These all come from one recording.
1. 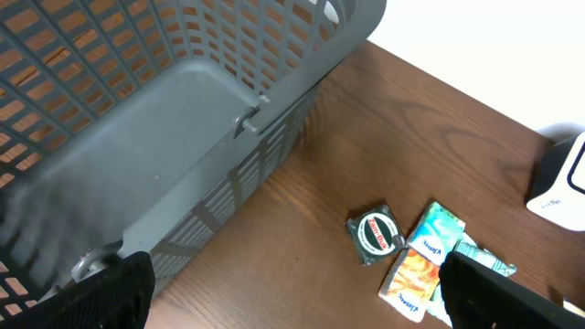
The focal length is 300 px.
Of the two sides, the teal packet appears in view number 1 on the right.
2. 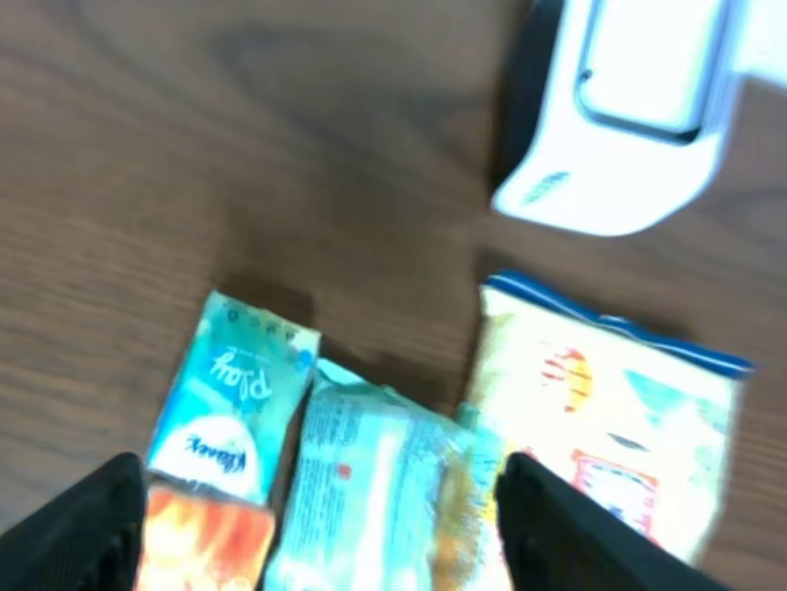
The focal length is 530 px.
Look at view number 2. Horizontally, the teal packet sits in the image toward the left.
